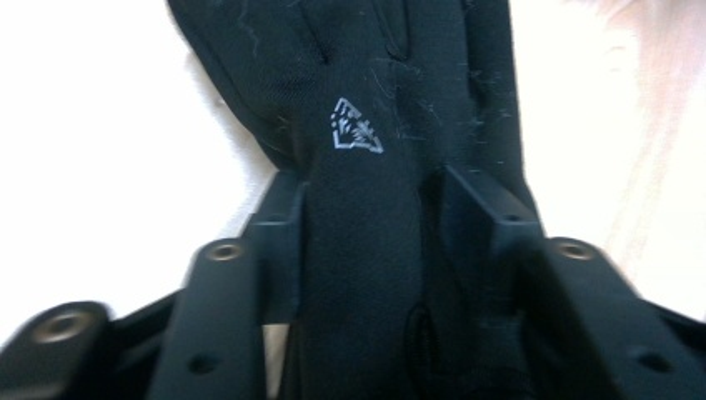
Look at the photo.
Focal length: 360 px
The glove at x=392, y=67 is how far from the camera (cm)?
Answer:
The camera is 10.1 cm from the glove at x=392, y=67.
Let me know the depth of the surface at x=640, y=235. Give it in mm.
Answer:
About 132 mm.
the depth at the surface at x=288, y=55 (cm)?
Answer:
Estimated at 9.7 cm.
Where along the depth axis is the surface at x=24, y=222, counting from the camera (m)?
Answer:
It's about 0.098 m away.
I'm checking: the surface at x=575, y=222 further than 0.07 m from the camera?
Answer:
Yep
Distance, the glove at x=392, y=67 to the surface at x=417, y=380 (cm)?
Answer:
Estimated: 8.2 cm.
